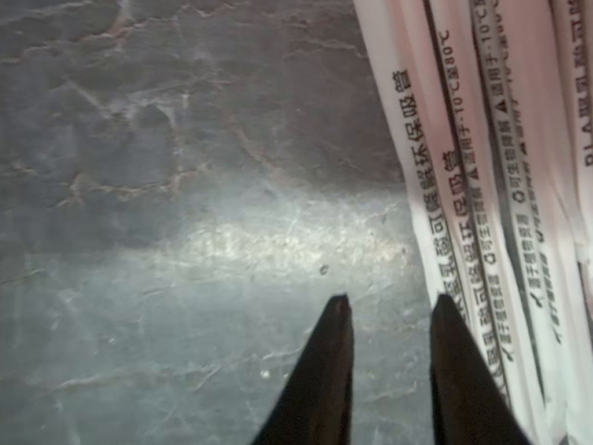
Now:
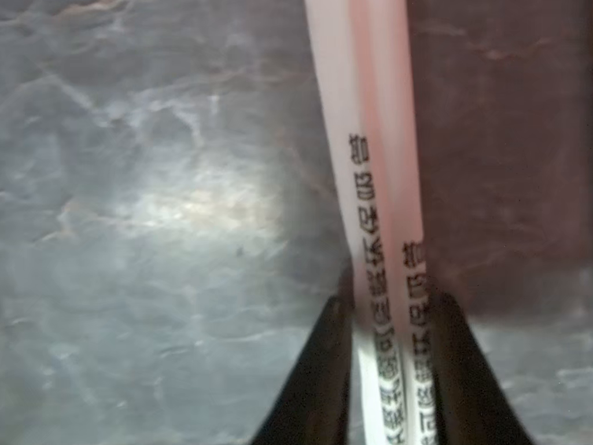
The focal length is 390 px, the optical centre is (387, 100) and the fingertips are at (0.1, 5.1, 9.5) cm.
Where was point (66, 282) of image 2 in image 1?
[74, 238]
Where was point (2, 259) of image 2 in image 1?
[26, 222]
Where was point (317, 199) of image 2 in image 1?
[259, 167]
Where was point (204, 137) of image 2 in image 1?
[178, 124]
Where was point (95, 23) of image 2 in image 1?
[103, 46]
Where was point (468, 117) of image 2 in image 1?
[363, 104]
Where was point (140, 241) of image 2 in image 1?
[131, 204]
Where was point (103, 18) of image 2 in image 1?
[109, 43]
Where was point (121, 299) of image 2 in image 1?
[115, 251]
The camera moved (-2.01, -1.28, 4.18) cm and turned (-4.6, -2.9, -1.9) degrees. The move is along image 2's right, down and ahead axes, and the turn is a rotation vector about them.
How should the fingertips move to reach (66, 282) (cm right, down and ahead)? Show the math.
Same point in image 1: (74, 238)
Lens distortion: small
With the camera's turn undone = (74, 238) rotated by (4.6, 2.9, 1.9) degrees = (108, 190)
Shift in y = 190 − 282 = -92 px
Pixels from centre = 190 − 100 = 90 px
Depth = (focal length × move down − pixels from centre × move ahead) ÷ shift = (390 × (-1.28) − 90 × 4.18) ÷ (-92) = (-499.2 − 376.2) ÷ (-92) = -875.4 ÷ (-92) = 9.5 cm
Right of the camera ≈ -7.9 cm
Down from the camera ≈ 4.2 cm
From the fingertips = (right, down, depth) − fingertips = (-7.9, 4.2, 9.5) − (0.1, 5.1, 9.5) = (-8.0, -0.9, 0.0) cm
Is that point where the fingertips would close? no
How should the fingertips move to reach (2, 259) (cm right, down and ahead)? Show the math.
Same point in image 1: (26, 222)
Lens distortion: small
With the camera's turn undone = (26, 222) rotated by (4.6, 2.9, 1.9) degrees = (65, 173)
Shift in y = 173 − 259 = -86 px
Pixels from centre = 173 − 100 = 73 px
Depth = (focal length × move down − pixels from centre × move ahead) ÷ shift = (390 × (-1.28) − 73 × 4.18) ÷ (-86) = (-499.2 − 305.14) ÷ (-86) = -804.34 ÷ (-86) = 9.4 cm
Right of the camera ≈ -9.3 cm
Down from the camera ≈ 3.6 cm
From the fingertips = (right, down, depth) − fingertips = (-9.3, 3.6, 9.4) − (0.1, 5.1, 9.5) = (-9.4, -1.5, -0.1) cm
Is that point where the fingertips would close? no
